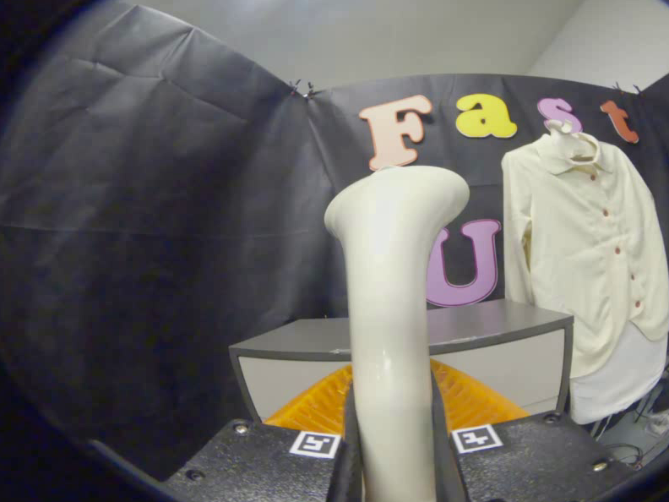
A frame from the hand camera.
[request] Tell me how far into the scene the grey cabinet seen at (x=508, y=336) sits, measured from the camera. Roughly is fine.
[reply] About 12 inches
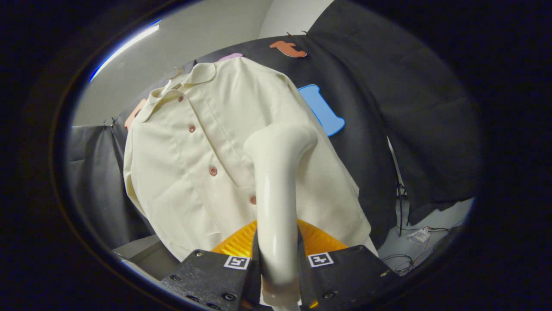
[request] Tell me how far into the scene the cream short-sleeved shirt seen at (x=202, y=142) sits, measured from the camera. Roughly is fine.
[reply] About 8 inches
